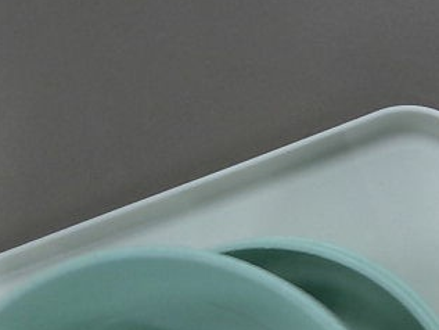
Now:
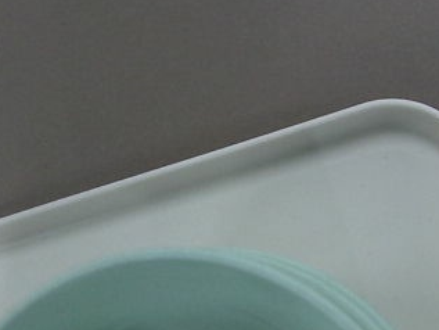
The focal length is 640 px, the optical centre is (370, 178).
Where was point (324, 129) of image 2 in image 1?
[344, 135]
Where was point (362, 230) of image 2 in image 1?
[383, 223]
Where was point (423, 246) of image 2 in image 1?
[438, 234]
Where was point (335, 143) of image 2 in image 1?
[355, 146]
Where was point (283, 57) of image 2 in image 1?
[303, 70]
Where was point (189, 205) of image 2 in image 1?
[228, 208]
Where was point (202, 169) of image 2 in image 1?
[238, 176]
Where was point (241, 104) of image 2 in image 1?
[268, 115]
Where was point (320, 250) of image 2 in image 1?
[347, 242]
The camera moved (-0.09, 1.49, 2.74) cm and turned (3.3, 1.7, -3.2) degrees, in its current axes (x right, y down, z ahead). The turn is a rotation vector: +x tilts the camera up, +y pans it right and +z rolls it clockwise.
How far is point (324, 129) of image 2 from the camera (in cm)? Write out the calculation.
Same point in image 1: (344, 135)
Lens distortion: small
Without the rotation = (344, 135) rotated by (-3.3, -1.7, 3.2) degrees = (326, 170)
Disparity in y = 170 - 129 = 41 px
Pixels from centre = 170 - 178 = -8 px
Depth = (focal length · move down - pixels from centre · move ahead) / disparity = (640 · 1.49 - (-8) · 2.74) / 41 = (953.6 - (-21.92)) / 41 = 975.52 / 41 = 23.8 cm
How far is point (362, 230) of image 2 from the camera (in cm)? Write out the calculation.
Same point in image 1: (383, 223)
Lens distortion: small
Without the rotation = (383, 223) rotated by (-3.3, -1.7, 3.2) degrees = (360, 260)
Disparity in y = 260 - 230 = 30 px
Pixels from centre = 260 - 178 = 82 px
Depth = (focal length · move down - pixels from centre · move ahead) / disparity = (640 · 1.49 - 82 · 2.74) / 30 = (953.6 - 224.68) / 30 = 728.92 / 30 = 24.3 cm
